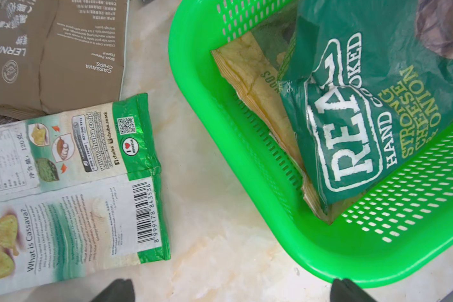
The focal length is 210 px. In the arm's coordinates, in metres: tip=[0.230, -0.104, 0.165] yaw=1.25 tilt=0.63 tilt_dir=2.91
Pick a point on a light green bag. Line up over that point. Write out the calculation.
Light green bag: pixel (43, 192)
Spot straight below the gripper: (232, 230)
Offset right in the image ≈ -0.213 m
Offset up in the image ≈ 0.041 m
Image right, in the arm's axes = (cos(yaw), sin(yaw)) = (cos(1.25), sin(1.25)) = (0.315, 0.949)
Image up, in the arm's axes = (-sin(yaw), cos(yaw)) = (-0.949, 0.315)
Move = offset right · image right + offset up · image up = -0.213 · (0.315, 0.949) + 0.041 · (-0.949, 0.315) = (-0.106, -0.189) m
New position = tip + move = (0.230, -0.104) + (-0.106, -0.189) = (0.124, -0.293) m
Distance to move = √((-0.106)² + (-0.189)²) = 0.217 m
Already lined up (within 0.02 m)? 0.217 ≥ 0.02, so no
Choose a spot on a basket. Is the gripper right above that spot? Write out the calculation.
Basket: pixel (342, 252)
Spot straight below the gripper: (232, 230)
Offset right in the image ≈ 0.083 m
Offset up in the image ≈ -0.004 m
Image right, in the arm's axes = (cos(yaw), sin(yaw)) = (cos(1.25), sin(1.25)) = (0.315, 0.949)
Image up, in the arm's axes = (-sin(yaw), cos(yaw)) = (-0.949, 0.315)
Move = offset right · image right + offset up · image up = 0.083 · (0.315, 0.949) + (-0.004) · (-0.949, 0.315) = (0.030, 0.078) m
New position = tip + move = (0.230, -0.104) + (0.030, 0.078) = (0.260, -0.026) m
Distance to move = √(0.030² + 0.078²) = 0.084 m
Lined up (within 0.02 m)? 0.084 ≥ 0.02, so no
